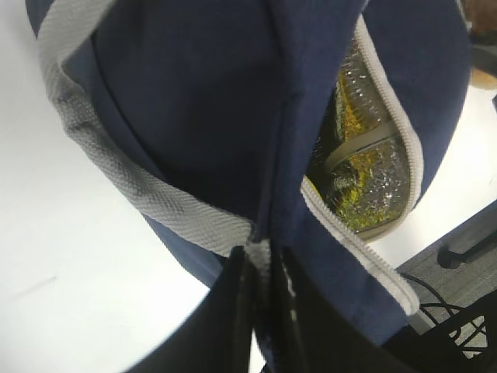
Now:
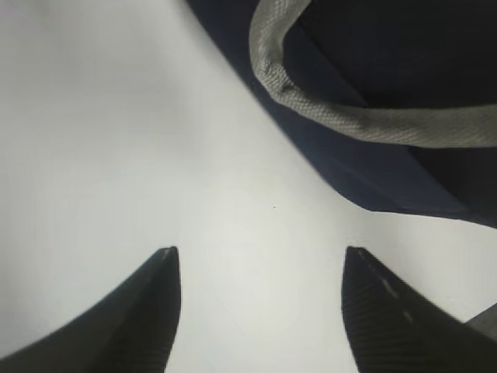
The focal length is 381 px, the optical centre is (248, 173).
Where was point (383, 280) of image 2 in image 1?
on the gripper
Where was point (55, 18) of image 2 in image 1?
out of view
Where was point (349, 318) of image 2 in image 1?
on the gripper
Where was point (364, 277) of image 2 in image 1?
on the gripper
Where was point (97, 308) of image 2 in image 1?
on the gripper
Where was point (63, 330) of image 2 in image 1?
on the gripper
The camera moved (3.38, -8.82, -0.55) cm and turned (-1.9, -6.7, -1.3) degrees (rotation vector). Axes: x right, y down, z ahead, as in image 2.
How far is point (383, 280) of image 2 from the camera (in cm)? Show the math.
Same point in image 1: it moves with the camera, so can't triangulate
Depth ≈ 9.5 cm
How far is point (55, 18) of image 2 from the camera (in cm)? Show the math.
Same point in image 1: out of view, so can't triangulate
Depth ≈ 24.8 cm
